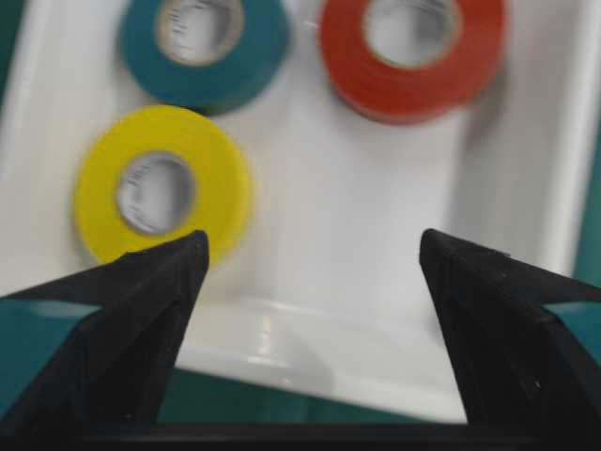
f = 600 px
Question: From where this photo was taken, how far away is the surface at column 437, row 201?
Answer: Maybe 24.3 cm.

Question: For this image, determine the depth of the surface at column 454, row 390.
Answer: Somewhere near 21.3 cm.

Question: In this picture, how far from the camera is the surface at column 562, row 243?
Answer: 19.5 cm from the camera.

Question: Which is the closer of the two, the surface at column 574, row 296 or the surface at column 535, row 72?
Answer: The surface at column 574, row 296 sits closer.

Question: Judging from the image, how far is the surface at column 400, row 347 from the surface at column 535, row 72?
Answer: I get 12.1 cm.

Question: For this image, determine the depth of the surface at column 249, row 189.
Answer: The camera is 25.1 cm from the surface at column 249, row 189.

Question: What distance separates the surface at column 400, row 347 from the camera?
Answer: Depth: 23.9 cm.

